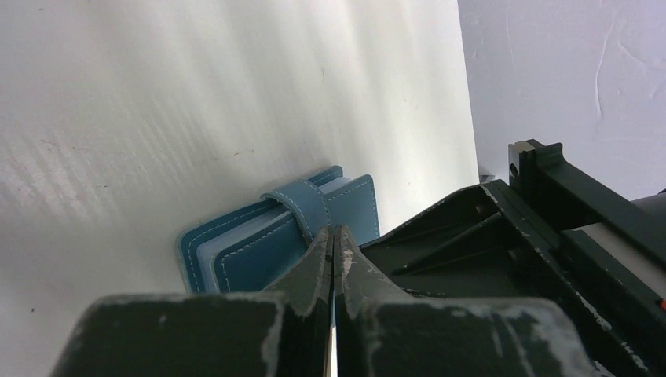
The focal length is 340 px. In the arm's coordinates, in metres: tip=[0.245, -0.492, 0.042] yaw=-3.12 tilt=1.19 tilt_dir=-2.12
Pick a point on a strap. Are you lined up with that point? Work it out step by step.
Strap: at (299, 194)
Going straight down, the gripper lands at: (333, 231)
Error right in the picture ≈ -0.009 m
Error up in the picture ≈ 0.016 m
Picture right, in the arm's axes = (cos(yaw), sin(yaw)) = (cos(-3.12), sin(-3.12)) = (-1.000, -0.022)
Picture up, in the arm's axes = (-sin(yaw), cos(yaw)) = (0.022, -1.000)
Move = error right × picture right + error up × picture up = -0.009 × (-1.000, -0.022) + 0.016 × (0.022, -1.000) = (0.009, -0.016) m
Target = tip + move = (0.245, -0.492) + (0.009, -0.016) = (0.254, -0.508) m
Length of the move = √(0.009² + (-0.016)²) = 0.018 m
Lined up (within 0.02 m)? 0.018 < 0.02, so yes
